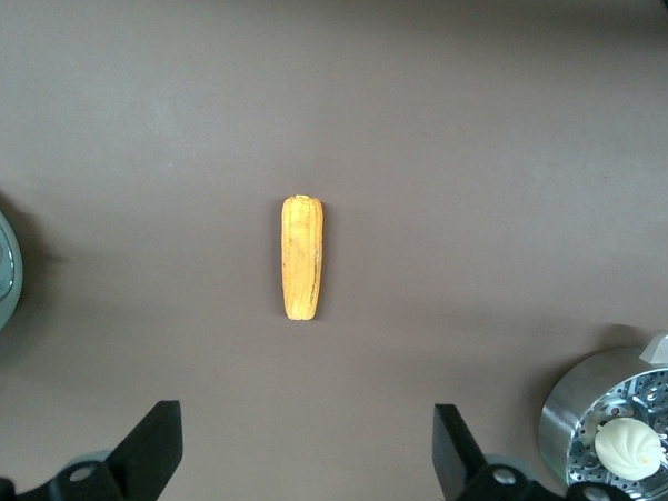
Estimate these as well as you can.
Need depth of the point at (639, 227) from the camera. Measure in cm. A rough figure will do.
55

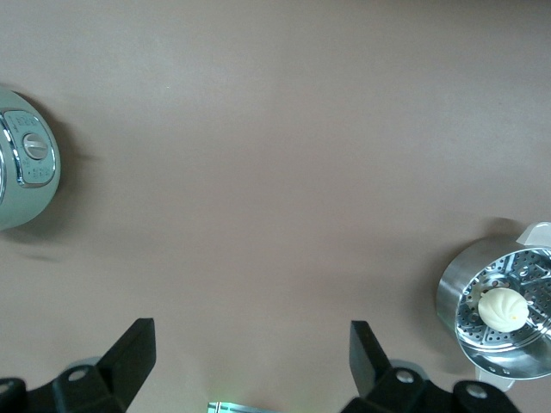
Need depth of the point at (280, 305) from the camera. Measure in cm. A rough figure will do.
64

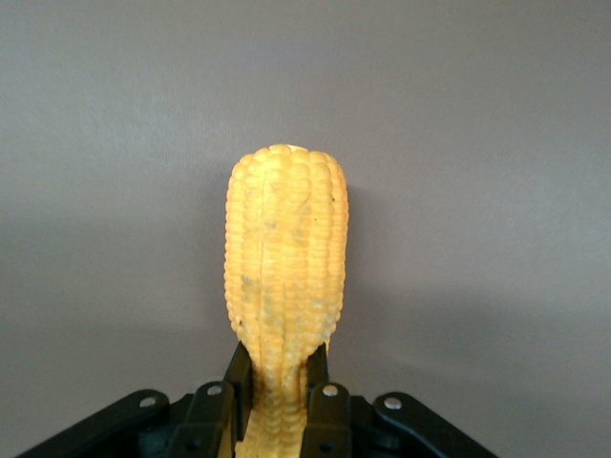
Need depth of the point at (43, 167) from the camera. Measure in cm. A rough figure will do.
19

